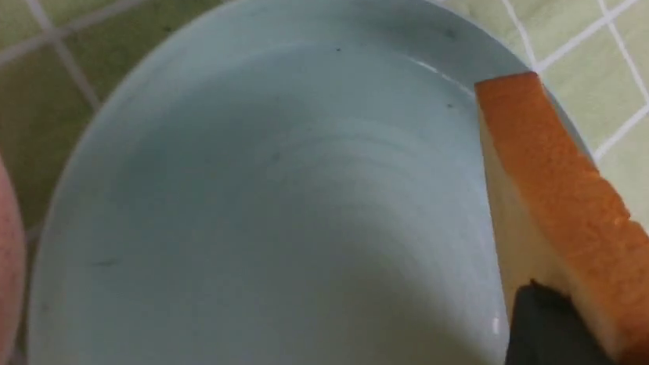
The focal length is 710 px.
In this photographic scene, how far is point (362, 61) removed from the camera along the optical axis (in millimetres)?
205

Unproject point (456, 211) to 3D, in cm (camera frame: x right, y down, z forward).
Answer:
(4.1, 0.9, 22.3)

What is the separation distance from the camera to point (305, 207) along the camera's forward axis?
7.75 inches

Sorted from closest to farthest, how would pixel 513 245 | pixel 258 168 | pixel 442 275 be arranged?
pixel 513 245 → pixel 258 168 → pixel 442 275

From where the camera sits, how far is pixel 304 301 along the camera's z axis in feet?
0.637

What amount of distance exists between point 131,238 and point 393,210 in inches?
3.08

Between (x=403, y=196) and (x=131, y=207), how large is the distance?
0.082 m

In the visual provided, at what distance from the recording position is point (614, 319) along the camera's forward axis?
9.3 centimetres

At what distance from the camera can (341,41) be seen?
200 millimetres

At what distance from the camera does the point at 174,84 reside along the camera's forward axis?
0.579 feet

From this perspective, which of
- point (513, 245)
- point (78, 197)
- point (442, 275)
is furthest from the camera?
point (442, 275)

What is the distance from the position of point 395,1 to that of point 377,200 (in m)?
0.058

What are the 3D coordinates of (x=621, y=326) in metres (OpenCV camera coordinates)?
(0.038, 0.019, 0.093)

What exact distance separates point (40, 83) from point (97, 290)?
0.051m

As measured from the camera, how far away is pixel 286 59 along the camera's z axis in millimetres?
194

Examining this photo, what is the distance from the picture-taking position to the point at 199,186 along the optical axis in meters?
0.182

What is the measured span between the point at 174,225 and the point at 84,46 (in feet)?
0.162

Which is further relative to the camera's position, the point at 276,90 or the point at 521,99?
the point at 276,90

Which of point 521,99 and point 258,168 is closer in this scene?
point 521,99

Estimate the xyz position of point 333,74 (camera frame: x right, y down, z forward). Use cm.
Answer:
(0.2, -3.1, 20.2)

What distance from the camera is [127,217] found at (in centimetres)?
17.1

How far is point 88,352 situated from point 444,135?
0.120m
